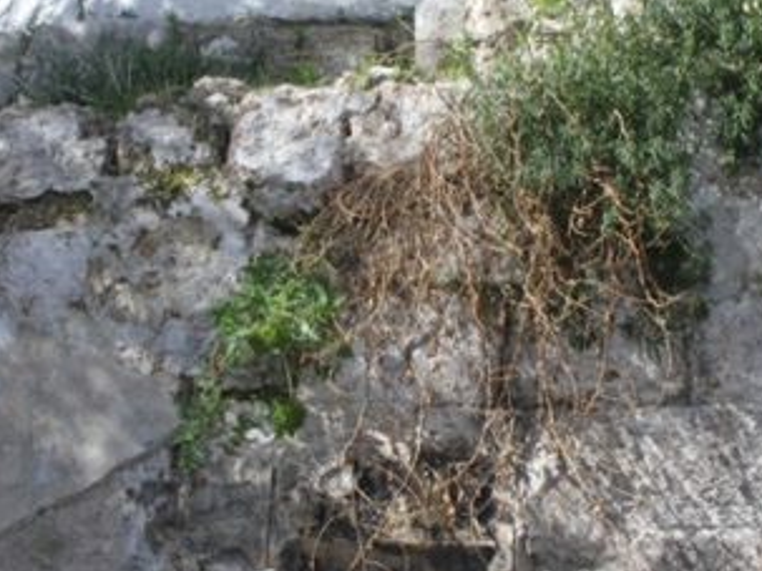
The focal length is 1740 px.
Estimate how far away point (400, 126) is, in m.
4.281
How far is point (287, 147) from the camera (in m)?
4.270
